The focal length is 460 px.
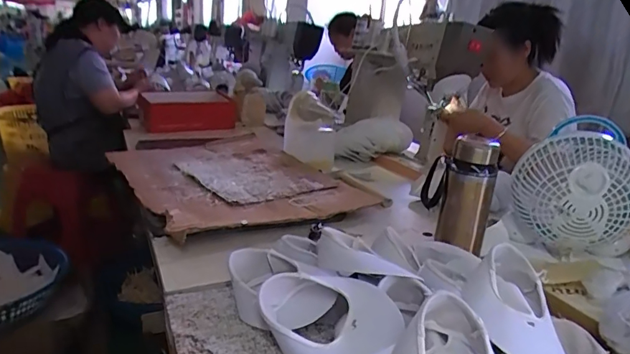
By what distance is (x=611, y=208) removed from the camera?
76.3 cm

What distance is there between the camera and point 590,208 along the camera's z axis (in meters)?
0.769

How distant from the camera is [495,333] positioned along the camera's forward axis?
50.7 cm

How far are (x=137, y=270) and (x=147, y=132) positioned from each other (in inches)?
26.93

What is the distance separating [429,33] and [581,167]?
73.8cm

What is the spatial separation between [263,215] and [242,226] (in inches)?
1.81

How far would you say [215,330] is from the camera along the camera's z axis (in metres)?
0.554

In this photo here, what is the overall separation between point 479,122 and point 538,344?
37.83 inches

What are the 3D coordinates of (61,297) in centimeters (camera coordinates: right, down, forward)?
(-90.5, 42.9, 164.3)

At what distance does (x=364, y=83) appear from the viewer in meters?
1.626

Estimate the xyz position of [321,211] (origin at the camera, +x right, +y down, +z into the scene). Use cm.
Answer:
(1.3, 6.8, 90.7)

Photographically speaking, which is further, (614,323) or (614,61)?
(614,61)

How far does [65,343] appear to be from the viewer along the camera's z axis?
4.999 feet

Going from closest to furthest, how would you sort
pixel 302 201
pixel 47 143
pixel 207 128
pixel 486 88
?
pixel 302 201, pixel 486 88, pixel 207 128, pixel 47 143

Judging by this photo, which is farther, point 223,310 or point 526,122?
point 526,122

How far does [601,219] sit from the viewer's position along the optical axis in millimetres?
769

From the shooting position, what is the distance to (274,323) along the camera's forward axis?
0.492m

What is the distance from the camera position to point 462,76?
4.388ft

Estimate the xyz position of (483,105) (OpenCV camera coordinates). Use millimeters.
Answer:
(588, -250, 1633)

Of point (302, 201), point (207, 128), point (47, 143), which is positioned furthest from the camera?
point (47, 143)

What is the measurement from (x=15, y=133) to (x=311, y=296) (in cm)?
233.9

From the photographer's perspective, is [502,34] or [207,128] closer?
[502,34]

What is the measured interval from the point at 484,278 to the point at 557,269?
1.028 ft
